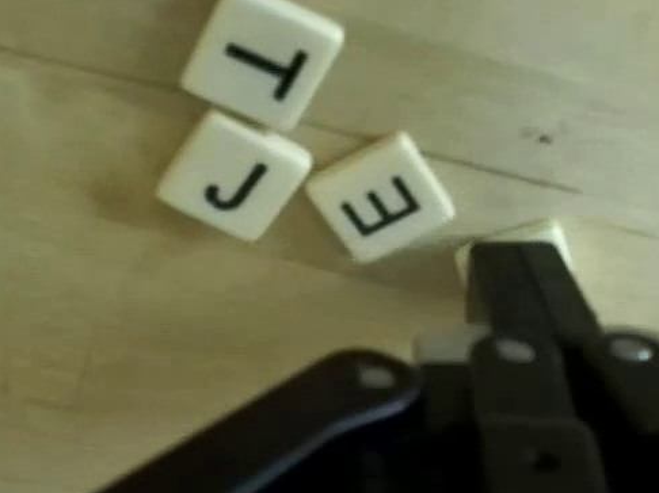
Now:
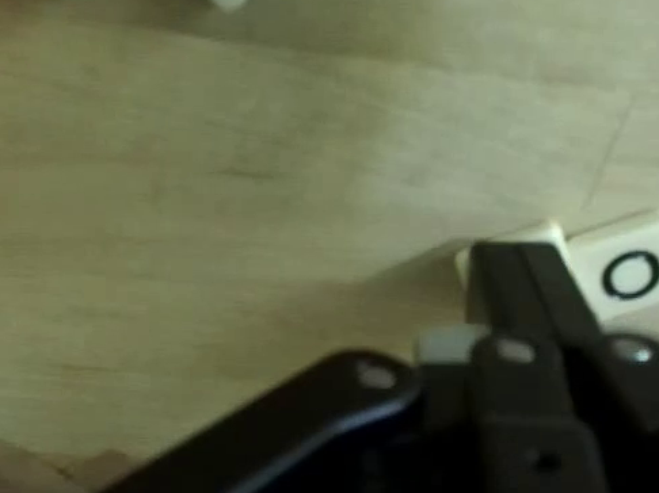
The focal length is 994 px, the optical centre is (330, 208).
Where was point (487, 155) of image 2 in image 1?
hidden
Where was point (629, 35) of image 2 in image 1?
out of view
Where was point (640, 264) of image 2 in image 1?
hidden
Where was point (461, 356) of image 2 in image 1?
on the gripper
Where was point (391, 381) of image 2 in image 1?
on the gripper
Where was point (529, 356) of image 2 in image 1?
on the gripper
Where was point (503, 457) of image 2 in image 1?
on the gripper
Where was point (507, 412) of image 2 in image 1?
on the gripper
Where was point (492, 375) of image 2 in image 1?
on the gripper
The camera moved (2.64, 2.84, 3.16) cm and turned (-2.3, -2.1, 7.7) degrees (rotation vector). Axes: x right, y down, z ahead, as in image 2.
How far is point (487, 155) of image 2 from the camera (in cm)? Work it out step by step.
Match in image 1: hidden, so can't triangulate
Depth by eye ~ 16.1 cm
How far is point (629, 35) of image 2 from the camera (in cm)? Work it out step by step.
Match in image 1: out of view, so can't triangulate
Depth by eye ~ 15.0 cm
